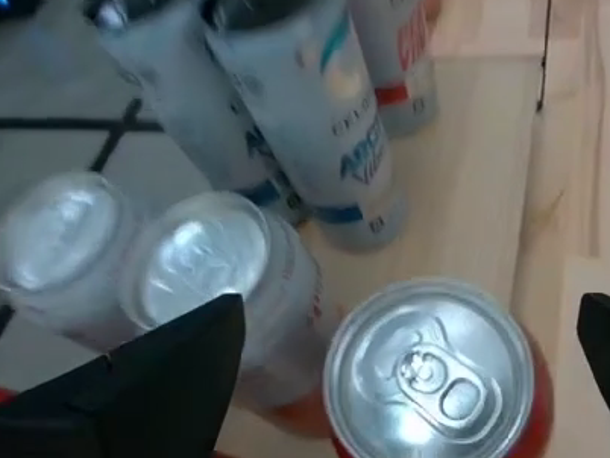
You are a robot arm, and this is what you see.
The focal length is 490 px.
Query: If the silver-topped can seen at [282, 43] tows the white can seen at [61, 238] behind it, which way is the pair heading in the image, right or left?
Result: Right
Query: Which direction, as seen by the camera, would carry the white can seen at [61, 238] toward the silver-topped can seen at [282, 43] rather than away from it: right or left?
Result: Right
